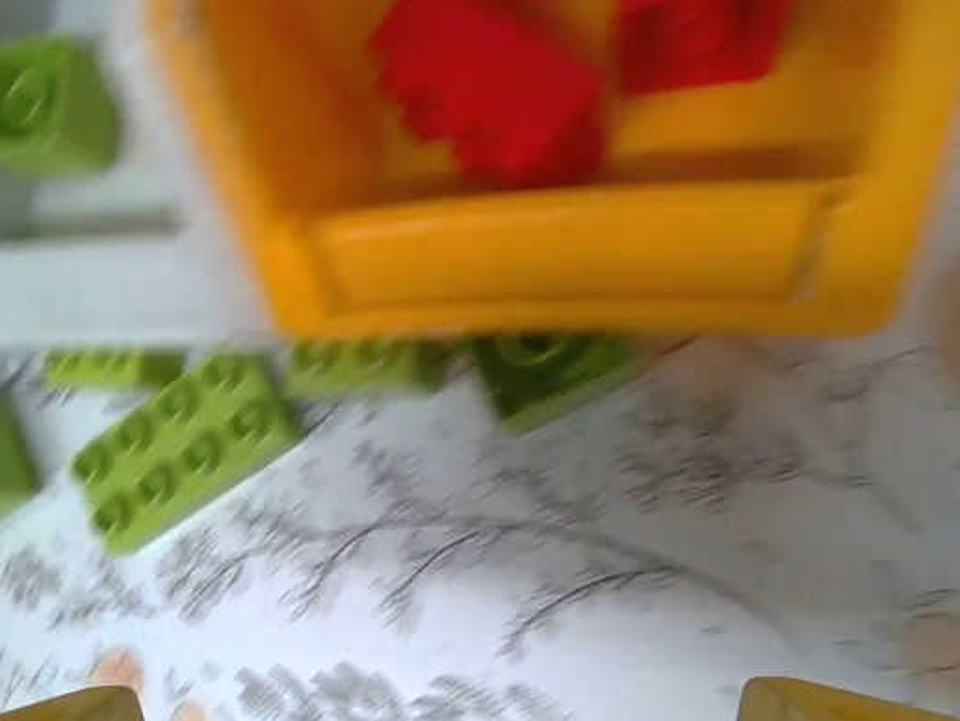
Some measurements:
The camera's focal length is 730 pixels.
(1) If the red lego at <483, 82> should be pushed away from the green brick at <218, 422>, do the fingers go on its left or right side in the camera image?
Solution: left
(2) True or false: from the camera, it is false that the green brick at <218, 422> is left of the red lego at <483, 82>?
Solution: false
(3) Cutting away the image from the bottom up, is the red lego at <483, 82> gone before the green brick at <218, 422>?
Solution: no
